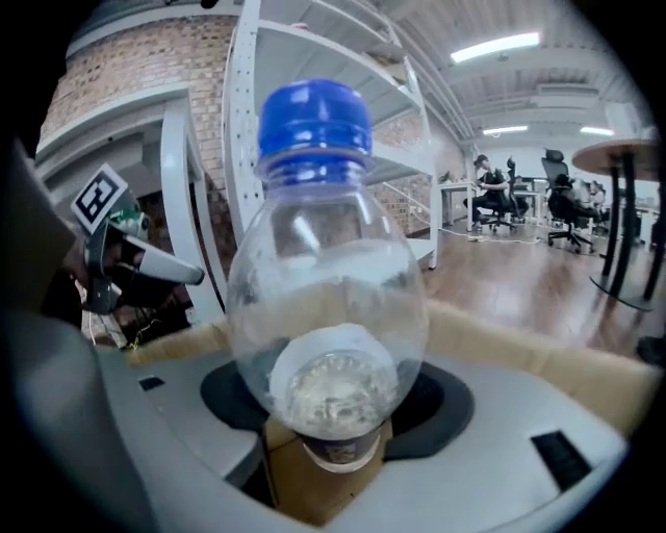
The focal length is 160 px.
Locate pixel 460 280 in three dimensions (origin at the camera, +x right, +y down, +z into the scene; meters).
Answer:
(0.659, 0.092, 0.692)

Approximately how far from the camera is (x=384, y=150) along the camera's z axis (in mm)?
457

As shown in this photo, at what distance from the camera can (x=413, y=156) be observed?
56.7 cm

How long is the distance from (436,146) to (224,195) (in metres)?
3.365

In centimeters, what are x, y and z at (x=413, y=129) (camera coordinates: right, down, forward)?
(106.8, -179.9, 160.7)

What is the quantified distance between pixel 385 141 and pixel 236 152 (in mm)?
1683

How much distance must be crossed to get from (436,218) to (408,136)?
5.100 feet

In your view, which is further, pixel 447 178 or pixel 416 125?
pixel 447 178

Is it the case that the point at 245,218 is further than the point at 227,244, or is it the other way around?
the point at 227,244

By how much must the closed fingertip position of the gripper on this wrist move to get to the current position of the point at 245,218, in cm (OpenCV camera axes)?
(-15.4, -13.4, 15.0)

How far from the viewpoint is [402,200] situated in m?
1.583

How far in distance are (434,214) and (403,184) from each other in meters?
1.011

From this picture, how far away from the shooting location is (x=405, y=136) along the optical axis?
1509 millimetres

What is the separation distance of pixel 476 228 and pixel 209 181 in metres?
3.116

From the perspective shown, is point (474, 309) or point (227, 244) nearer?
point (474, 309)

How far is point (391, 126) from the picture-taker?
1349 millimetres

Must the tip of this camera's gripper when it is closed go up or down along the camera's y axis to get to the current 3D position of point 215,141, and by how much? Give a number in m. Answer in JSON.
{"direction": "up", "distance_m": 0.697}

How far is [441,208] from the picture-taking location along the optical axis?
2211 millimetres

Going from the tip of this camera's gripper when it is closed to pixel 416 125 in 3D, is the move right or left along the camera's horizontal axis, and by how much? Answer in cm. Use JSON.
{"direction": "right", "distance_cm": 117.1}

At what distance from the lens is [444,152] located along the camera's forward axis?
2395 mm

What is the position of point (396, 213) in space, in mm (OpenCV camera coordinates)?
(667, -523, 1570)

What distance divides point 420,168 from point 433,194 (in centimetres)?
20.6

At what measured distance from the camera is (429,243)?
804mm

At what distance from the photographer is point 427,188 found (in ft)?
6.358

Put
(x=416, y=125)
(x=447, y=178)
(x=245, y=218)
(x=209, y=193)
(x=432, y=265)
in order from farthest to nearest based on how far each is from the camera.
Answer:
1. (x=447, y=178)
2. (x=416, y=125)
3. (x=432, y=265)
4. (x=209, y=193)
5. (x=245, y=218)

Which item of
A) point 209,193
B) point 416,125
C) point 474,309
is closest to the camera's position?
point 474,309

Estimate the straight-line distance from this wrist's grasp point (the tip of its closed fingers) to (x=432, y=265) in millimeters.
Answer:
980
